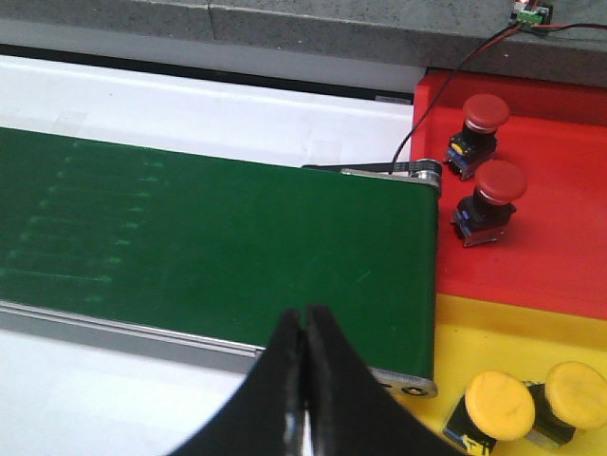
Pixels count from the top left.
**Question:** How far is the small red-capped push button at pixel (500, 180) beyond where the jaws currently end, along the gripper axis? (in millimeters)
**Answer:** 247 mm

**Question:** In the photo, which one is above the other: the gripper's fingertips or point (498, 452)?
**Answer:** the gripper's fingertips

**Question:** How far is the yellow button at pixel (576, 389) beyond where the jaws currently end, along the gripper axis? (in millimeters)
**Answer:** 124 mm

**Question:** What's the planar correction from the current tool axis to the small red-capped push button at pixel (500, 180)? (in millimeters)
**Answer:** 147 mm right, 28 mm down

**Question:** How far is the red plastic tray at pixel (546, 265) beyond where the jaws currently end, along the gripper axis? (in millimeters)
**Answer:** 263 mm

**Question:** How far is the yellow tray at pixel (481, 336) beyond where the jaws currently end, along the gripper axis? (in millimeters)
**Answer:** 214 mm

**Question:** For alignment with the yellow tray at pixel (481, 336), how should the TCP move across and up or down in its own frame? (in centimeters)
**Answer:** 13.6 cm right, 14.5 cm down

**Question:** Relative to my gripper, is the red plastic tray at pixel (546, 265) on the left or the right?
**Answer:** right

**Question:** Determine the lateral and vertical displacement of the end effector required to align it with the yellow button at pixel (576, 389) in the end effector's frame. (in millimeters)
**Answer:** 156 mm right, 118 mm down

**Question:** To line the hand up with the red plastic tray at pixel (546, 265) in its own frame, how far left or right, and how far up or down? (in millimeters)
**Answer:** 204 mm right, 107 mm down

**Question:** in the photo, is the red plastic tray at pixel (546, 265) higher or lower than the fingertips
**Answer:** higher

